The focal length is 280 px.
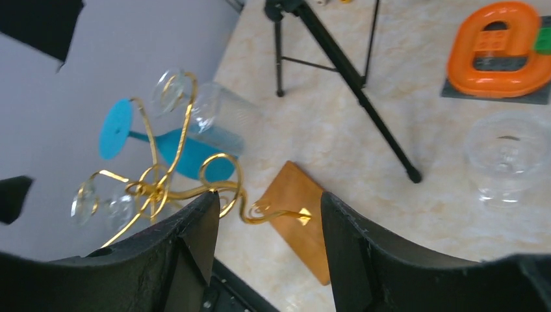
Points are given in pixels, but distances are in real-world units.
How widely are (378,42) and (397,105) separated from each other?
147 mm

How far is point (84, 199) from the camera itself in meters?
0.32

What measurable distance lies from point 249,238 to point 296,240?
13.3cm

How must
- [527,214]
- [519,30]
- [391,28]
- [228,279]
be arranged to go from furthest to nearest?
[228,279] → [391,28] → [519,30] → [527,214]

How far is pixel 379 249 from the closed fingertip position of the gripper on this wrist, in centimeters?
8.1

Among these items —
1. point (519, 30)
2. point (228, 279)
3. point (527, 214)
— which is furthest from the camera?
point (228, 279)

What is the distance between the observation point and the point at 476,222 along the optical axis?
0.38 m

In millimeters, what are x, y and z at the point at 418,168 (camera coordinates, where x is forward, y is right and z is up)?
(441, 225, -16)

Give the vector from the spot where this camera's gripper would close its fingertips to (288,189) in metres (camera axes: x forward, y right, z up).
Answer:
(0.403, 0.030, -0.041)

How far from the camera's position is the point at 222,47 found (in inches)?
35.88

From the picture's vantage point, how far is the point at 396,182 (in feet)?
1.49

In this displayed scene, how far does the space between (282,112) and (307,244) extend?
299 millimetres

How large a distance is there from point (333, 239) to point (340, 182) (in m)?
0.41

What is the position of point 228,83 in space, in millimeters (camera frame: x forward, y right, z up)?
(800, -135, 212)

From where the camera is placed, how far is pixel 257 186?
63.0cm

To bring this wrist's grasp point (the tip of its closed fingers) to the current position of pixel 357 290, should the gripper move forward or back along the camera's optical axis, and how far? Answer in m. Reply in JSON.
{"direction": "back", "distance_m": 0.064}

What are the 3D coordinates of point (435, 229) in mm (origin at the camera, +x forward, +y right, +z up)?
(405, 231, -104)

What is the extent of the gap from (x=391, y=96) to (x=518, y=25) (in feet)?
0.62

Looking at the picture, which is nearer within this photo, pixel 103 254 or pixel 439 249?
pixel 103 254

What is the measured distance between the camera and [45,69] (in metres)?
0.61

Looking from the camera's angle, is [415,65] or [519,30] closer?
[519,30]

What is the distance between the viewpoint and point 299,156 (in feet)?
1.91

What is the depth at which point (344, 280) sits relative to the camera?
0.333 ft

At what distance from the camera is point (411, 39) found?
0.51 metres

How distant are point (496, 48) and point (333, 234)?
0.44 m

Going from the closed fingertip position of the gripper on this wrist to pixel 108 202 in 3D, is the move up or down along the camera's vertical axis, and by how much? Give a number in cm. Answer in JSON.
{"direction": "down", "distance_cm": 3.6}

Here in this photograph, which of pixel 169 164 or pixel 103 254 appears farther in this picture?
pixel 169 164
